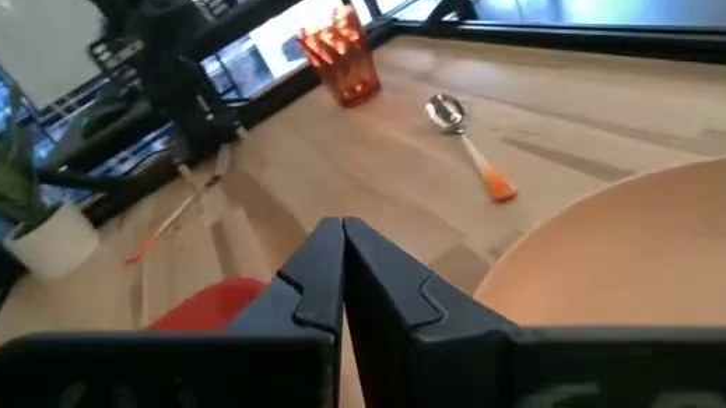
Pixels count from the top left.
camera range to the spoon - 45 cm.
lateral gap to the spoon - 13 cm to the right.
